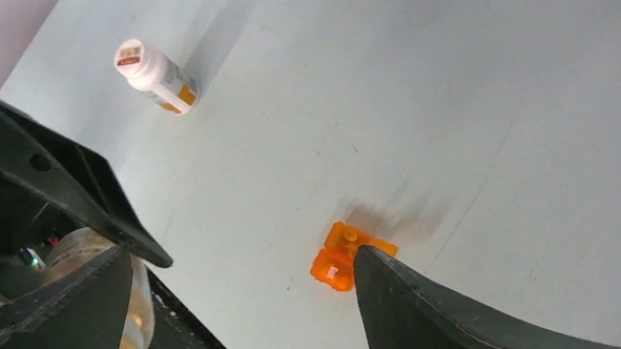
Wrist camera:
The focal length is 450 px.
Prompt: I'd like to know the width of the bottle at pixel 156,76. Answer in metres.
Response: Around 0.044 metres.

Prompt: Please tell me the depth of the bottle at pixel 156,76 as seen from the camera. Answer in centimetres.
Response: Around 48.2 centimetres.

